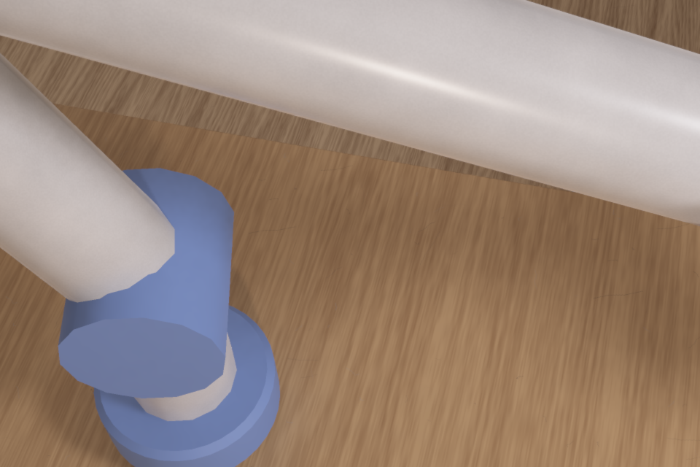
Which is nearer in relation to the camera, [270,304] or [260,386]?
[260,386]

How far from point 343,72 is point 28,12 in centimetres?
9.8

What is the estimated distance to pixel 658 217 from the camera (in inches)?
26.97

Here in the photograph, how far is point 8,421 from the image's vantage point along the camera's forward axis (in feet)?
2.047

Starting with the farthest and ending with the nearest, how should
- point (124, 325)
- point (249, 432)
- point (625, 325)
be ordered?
1. point (625, 325)
2. point (249, 432)
3. point (124, 325)

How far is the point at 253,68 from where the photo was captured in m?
0.339

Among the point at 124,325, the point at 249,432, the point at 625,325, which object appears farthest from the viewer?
the point at 625,325

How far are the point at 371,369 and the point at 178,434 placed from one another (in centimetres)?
12.2

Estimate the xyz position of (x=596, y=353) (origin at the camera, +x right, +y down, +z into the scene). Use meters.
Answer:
(0.144, 0.070, 0.631)

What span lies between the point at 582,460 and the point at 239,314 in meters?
0.208

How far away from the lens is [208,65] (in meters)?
0.339

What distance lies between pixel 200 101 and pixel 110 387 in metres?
1.446

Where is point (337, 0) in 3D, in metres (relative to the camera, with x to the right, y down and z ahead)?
(-0.004, -0.073, 0.336)

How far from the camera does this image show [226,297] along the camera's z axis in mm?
513

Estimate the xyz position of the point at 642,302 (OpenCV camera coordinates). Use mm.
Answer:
(176, 42, 649)

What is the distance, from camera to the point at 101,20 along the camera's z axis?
32.8 centimetres

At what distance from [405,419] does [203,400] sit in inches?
4.65

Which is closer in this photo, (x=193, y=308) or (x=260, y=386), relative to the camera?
(x=193, y=308)

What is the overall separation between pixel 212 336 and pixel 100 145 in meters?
0.299

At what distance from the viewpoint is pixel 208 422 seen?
57.9 cm

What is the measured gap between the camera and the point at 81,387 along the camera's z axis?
0.634 m

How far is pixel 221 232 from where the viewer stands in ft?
1.715

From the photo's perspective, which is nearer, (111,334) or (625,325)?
(111,334)
